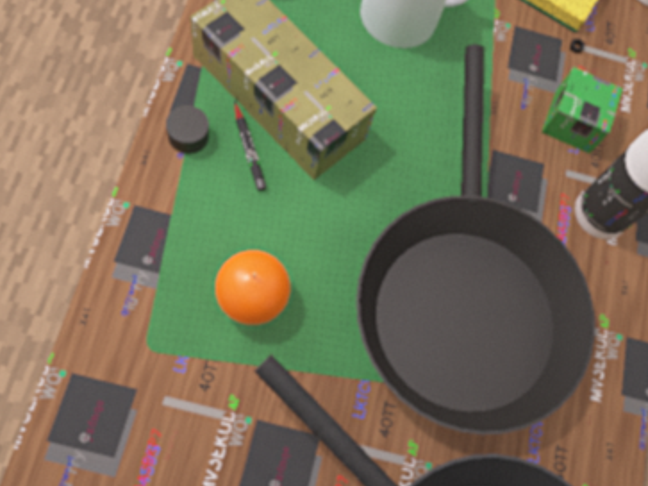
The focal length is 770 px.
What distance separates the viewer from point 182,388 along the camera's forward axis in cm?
72.5

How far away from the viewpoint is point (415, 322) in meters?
0.77

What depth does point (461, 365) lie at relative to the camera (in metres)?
0.76

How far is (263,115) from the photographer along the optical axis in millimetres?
806

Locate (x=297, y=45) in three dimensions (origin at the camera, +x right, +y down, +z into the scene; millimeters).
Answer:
(-27, -203, 790)

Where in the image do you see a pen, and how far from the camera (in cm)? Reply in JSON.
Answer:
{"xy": [249, 149], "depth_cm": 80.8}

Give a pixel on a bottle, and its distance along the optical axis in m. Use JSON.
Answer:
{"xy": [645, 175], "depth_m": 0.708}

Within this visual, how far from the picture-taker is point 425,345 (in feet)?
2.50

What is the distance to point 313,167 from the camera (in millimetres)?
792

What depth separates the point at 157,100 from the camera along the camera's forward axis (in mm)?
829

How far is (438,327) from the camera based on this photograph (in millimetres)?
769
